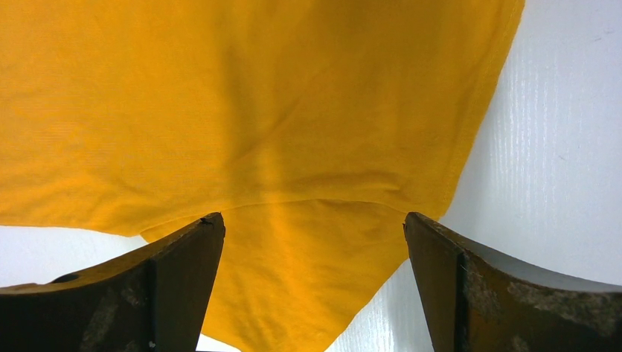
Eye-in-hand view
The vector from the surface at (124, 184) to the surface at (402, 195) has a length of 18 centimeters.
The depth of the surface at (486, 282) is 8 centimeters.
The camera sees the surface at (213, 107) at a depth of 19 centimeters.
